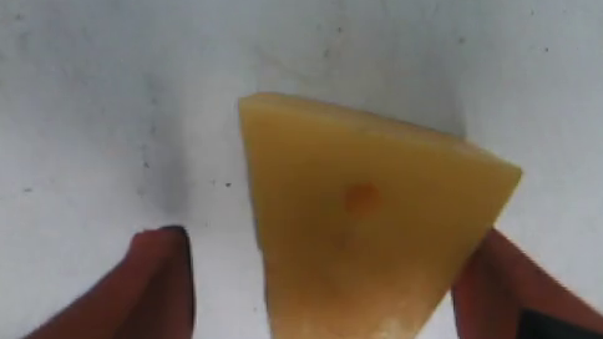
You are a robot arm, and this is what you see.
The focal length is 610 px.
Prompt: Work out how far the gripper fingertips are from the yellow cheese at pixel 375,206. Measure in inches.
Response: The yellow cheese at pixel 375,206 is 0.8 inches away.

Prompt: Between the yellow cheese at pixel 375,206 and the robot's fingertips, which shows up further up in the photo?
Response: The yellow cheese at pixel 375,206 is further up in the photo.

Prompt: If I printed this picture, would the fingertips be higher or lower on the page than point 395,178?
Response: In the picture, the fingertips appear lower than point 395,178.

